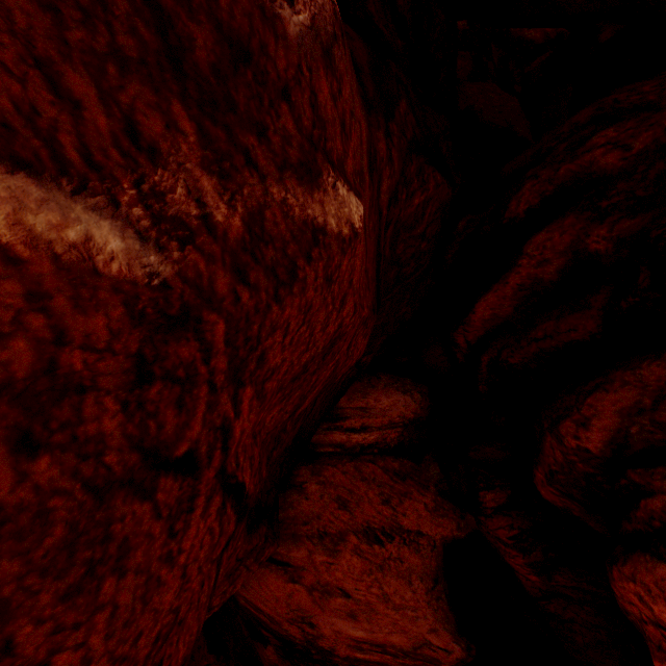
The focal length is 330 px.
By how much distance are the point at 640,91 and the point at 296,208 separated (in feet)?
19.4

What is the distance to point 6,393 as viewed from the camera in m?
1.28

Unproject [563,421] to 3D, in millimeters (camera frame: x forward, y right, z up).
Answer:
(4164, 2882, -1113)

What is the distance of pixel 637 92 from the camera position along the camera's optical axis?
4.87m

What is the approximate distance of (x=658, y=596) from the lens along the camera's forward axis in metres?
3.16

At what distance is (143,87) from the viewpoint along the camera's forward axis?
168 centimetres

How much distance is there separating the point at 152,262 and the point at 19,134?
2.09ft

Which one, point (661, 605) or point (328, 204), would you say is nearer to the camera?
point (328, 204)

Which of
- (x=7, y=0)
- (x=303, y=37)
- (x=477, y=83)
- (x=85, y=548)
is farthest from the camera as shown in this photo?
(x=477, y=83)

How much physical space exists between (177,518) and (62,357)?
4.39ft

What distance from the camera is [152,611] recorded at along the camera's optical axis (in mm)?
2139

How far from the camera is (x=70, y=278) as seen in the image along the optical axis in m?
1.34

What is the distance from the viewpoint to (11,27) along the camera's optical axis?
128 cm

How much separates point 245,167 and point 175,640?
3581 millimetres

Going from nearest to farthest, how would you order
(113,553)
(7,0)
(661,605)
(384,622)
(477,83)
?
(7,0) < (113,553) < (661,605) < (384,622) < (477,83)

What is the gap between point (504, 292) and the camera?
5.80 metres

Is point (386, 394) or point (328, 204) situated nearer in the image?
point (328, 204)

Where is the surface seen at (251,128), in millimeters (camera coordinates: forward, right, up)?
(2180, -535, 1338)

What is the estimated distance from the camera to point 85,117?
1.49 m

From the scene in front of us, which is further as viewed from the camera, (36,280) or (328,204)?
(328,204)

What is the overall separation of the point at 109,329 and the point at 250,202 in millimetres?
1134

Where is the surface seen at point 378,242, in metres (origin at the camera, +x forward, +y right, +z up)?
(4.84, 0.66, 1.31)

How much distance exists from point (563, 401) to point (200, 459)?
4.44 m
